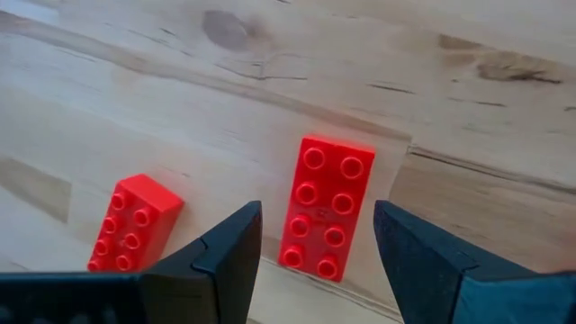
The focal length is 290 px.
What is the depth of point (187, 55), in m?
0.151
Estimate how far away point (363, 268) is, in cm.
15.1
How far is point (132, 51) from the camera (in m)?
0.159
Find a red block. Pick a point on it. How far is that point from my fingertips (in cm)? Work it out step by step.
Where the fingertips would meet: pixel (321, 212), depth ≈ 10.9 cm
Red block: pixel (326, 207), depth ≈ 12.9 cm
Forward = object depth - fingertip depth = 12.9 - 10.9 = 2.0 cm
Right of the fingertips ≈ 0.4 cm
Down from the fingertips ≈ 0.1 cm
Distance = √(forward² + right² + down²) = √(2.0² + 0.4² + 0.1²) = 2.0 cm
